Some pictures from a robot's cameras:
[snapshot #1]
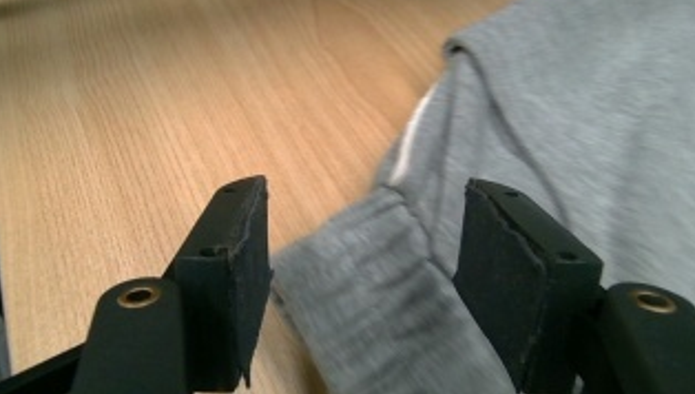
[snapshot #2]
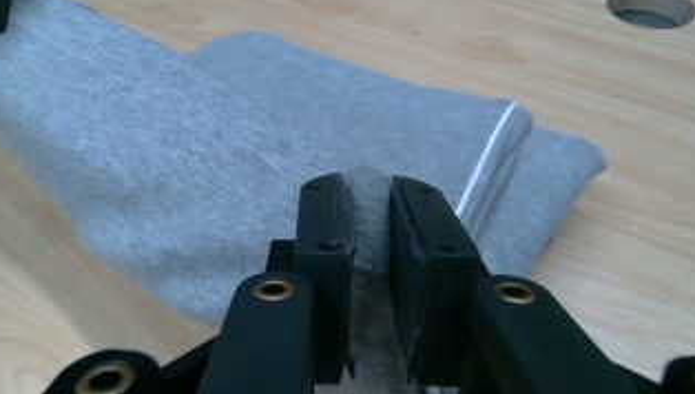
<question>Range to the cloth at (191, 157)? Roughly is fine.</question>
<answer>14 cm</answer>
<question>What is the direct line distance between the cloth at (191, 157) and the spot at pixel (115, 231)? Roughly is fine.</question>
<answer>4 cm</answer>
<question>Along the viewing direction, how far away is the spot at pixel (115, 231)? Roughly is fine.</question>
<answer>15 cm</answer>
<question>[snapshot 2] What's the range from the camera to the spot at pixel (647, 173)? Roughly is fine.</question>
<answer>23 cm</answer>
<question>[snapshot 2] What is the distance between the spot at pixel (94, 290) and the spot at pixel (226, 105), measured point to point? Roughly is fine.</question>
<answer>13 cm</answer>
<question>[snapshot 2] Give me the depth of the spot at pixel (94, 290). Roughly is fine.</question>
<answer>21 cm</answer>
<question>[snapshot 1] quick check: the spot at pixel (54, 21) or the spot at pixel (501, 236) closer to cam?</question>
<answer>the spot at pixel (501, 236)</answer>
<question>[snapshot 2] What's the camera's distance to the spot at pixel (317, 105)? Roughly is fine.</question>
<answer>23 cm</answer>
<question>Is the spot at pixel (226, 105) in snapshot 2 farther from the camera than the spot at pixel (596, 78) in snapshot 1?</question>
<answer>no</answer>
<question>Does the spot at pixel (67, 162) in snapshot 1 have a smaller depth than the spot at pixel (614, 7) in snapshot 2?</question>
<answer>yes</answer>
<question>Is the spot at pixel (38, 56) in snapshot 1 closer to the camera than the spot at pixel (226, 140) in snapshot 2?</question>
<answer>no</answer>
